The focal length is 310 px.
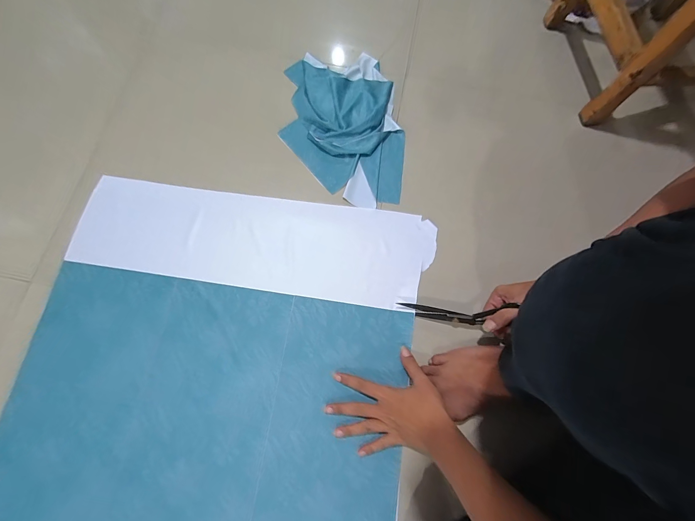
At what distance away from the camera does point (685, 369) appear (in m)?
0.202

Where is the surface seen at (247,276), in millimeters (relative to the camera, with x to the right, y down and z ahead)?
(-185, 30, 573)

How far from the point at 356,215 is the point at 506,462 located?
18.80 inches

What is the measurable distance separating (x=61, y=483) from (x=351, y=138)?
0.757m

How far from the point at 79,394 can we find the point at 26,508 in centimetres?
15.9

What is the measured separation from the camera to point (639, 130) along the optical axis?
2.216 ft

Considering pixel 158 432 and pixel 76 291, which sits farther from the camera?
pixel 76 291

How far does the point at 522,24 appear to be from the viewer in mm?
737

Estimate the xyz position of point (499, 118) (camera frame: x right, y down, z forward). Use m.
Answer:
(0.333, -0.313, 0.681)

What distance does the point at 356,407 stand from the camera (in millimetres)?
495

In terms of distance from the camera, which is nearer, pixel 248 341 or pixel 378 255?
pixel 248 341

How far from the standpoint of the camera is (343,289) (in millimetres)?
570

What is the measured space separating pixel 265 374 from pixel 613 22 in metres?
0.894

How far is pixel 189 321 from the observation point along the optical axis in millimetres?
551

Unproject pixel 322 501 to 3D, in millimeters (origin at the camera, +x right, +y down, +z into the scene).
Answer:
(-39, 368, 474)

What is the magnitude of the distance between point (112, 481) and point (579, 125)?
1.085 m

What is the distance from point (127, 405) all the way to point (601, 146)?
3.465 ft

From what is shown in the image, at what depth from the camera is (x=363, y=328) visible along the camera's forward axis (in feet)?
1.821

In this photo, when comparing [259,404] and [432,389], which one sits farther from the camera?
[259,404]

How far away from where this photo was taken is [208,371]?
52.6 centimetres

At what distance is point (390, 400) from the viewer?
476mm
